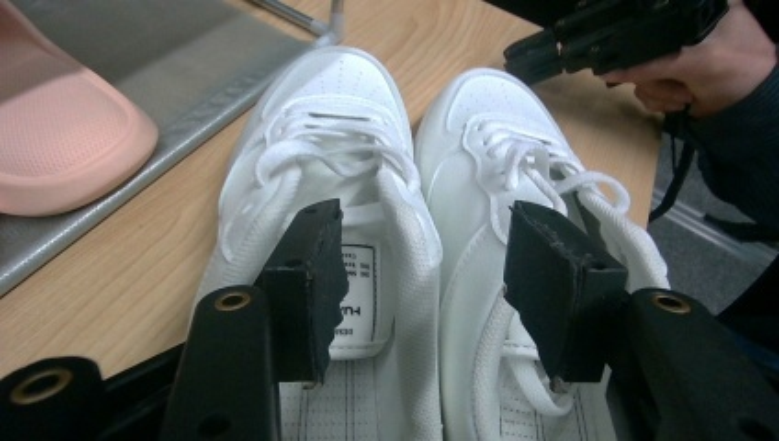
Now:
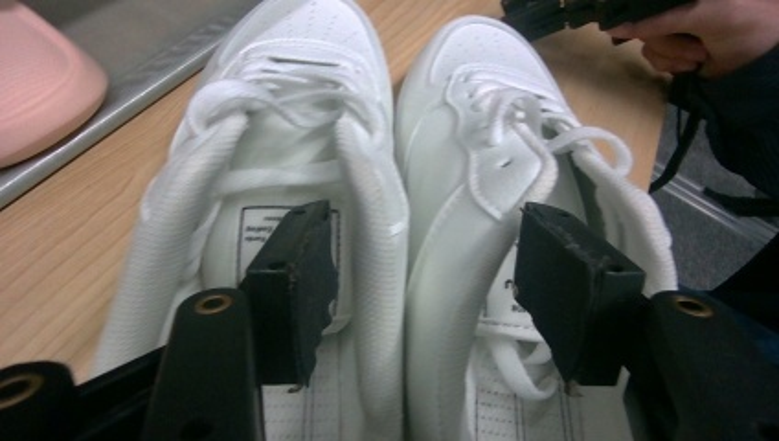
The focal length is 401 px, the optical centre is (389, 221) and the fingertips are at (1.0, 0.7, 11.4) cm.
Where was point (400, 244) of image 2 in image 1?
[436, 276]
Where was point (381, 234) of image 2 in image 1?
[422, 268]
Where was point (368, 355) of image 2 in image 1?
[408, 371]
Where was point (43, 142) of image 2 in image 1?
[106, 187]
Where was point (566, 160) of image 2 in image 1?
[573, 201]
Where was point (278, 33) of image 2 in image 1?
[313, 90]
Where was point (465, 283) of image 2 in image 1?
[492, 309]
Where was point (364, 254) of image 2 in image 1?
[409, 285]
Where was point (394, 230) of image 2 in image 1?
[432, 265]
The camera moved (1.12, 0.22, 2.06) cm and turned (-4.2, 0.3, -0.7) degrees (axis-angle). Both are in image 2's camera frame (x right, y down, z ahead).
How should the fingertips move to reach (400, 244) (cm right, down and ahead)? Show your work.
Same point in image 1: (436, 276)
Lens distortion: small
Corrected for the turn = (436, 276) rotated by (4.2, -0.3, 0.7) degrees = (433, 247)
Parallax in x = 433 - 400 = 33 px
Pixels from centre = 433 - 389 = 44 px
Depth = (focal length * move right - pixels from centre * move ahead) / parallax = (401 * 1.12 - 44 * 2.06) / 33 = (449.12 - 90.64) / 33 = 358.48 / 33 = 10.9 cm
Right of the camera = (x - centre x) * depth / focal length = (400 - 389) * 10.9 / 401 = 0.3 cm
Down from the camera = (y - centre y) * depth / focal length = (244 - 221) * 10.9 / 401 = 0.6 cm
From the fingertips = (right, down, depth) - fingertips = (0.3, 0.6, 10.9) - (1.0, 0.7, 11.4) = (-0.7, -0.1, -0.5) cm
Between the fingers? yes
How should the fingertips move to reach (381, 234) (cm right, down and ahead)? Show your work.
Same point in image 1: (422, 268)
Lens distortion: small
Corrected for the turn = (422, 268) rotated by (4.2, -0.3, 0.7) degrees = (419, 239)
Parallax in x = 419 - 381 = 38 px
Pixels from centre = 419 - 389 = 30 px
Depth = (focal length * move right - pixels from centre * move ahead) / parallax = (401 * 1.12 - 30 * 2.06) / 38 = (449.12 - 61.8) / 38 = 387.32 / 38 = 10.2 cm
Right of the camera = (x - centre x) * depth / focal length = (381 - 389) * 10.2 / 401 = -0.2 cm
Down from the camera = (y - centre y) * depth / focal length = (234 - 221) * 10.2 / 401 = 0.3 cm
From the fingertips = (right, down, depth) - fingertips = (-0.2, 0.3, 10.2) - (1.0, 0.7, 11.4) = (-1.2, -0.4, -1.2) cm
Between the fingers? yes
